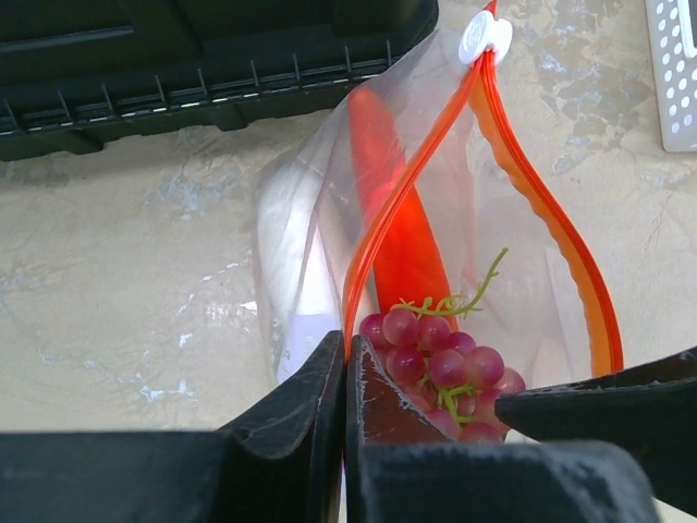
Question: How far do you reckon the surface at <601, 434> is from the surface at <408, 38>?
[A] 235 mm [B] 366 mm [C] 892 mm [D] 572 mm
Answer: [A] 235 mm

Question: How far into the scene is the surface at <539, 324>, counting from the camera?
[A] 210 mm [B] 367 mm [C] 120 mm
Answer: [B] 367 mm

Question: What's the depth of the surface at <257, 305> in this frame?
[A] 382 mm [B] 669 mm [C] 124 mm [D] 218 mm
Answer: [A] 382 mm

